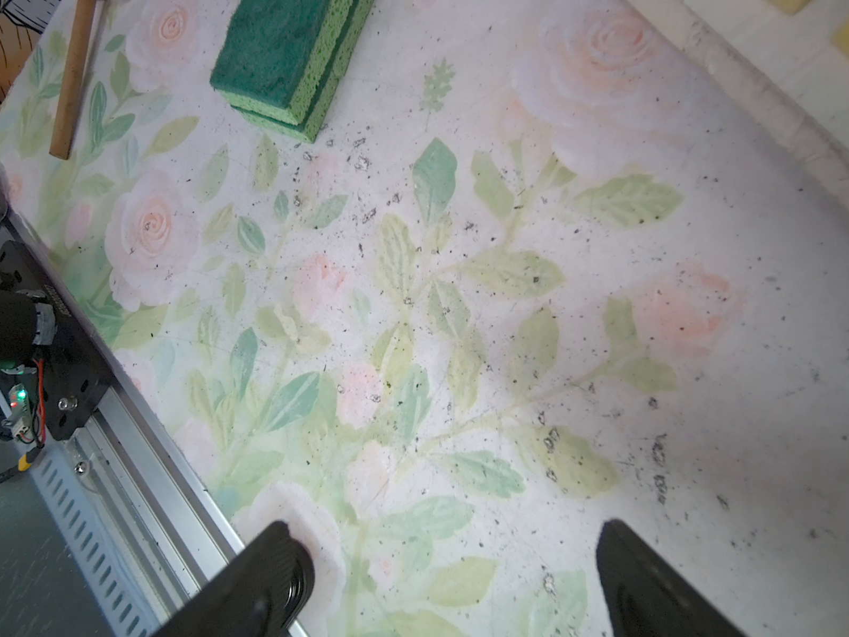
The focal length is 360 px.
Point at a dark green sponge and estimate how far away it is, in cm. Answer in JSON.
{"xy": [283, 34], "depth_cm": 22.8}
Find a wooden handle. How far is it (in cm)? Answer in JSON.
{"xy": [68, 109], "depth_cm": 34.3}
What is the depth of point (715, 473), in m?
0.172
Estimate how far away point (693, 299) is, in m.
0.183
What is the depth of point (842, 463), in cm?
15.9
